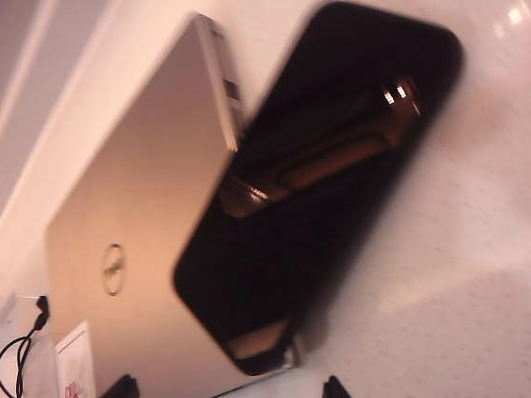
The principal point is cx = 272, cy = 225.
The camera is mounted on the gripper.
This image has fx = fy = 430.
Give the coordinates of the black phone relative to where the fingertips meet when the gripper is closed, in centimetres, camera axes x right, y up, z backward.
(4.9, 10.0, -8.6)

Give the silver Dell laptop's location relative to the fingertip point as (x, y, z) in centimetres; axes follow the camera with x right, y up, z backward.
(-10.8, 3.1, -23.2)

